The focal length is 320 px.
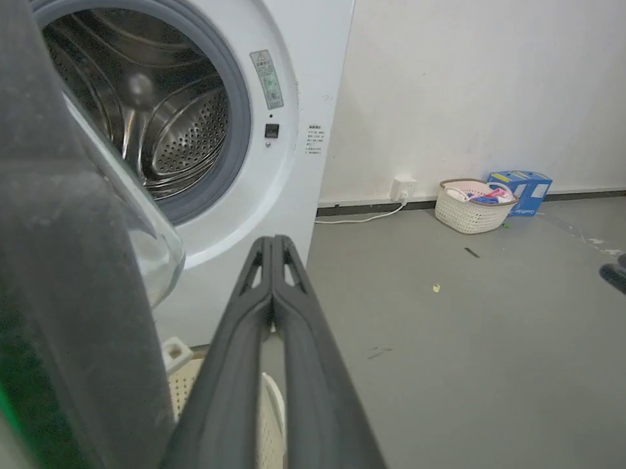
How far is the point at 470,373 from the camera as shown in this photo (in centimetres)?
76.3

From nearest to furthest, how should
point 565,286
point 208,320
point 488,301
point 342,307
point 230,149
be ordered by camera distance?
point 230,149 → point 208,320 → point 342,307 → point 488,301 → point 565,286

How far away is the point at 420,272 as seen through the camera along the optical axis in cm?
107.2

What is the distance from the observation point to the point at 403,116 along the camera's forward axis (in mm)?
1189

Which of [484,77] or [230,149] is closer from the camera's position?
[230,149]

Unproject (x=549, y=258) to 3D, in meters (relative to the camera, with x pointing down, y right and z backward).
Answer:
(0.093, 0.893, -1.277)

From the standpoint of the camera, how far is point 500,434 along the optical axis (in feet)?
2.123

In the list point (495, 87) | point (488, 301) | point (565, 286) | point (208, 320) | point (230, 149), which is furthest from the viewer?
point (495, 87)

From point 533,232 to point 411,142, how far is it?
69.6 centimetres

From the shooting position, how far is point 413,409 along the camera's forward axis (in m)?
0.660

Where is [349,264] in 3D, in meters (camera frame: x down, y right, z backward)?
(0.097, 0.110, -1.050)

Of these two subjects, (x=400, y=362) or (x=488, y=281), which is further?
(x=488, y=281)

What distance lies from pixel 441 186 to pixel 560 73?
0.692 metres

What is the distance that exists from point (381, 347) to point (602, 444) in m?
0.462

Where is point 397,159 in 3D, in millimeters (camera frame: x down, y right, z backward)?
(-296, 326, -1285)

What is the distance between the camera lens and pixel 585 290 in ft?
3.674

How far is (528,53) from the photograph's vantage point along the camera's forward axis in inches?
49.19

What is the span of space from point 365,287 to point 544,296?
0.589 m

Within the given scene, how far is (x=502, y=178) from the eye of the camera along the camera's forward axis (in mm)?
1497

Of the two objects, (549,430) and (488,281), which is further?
(488,281)

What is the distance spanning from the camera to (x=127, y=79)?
25.96 inches

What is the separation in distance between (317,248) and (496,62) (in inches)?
38.47

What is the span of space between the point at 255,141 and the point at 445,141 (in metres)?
1.074
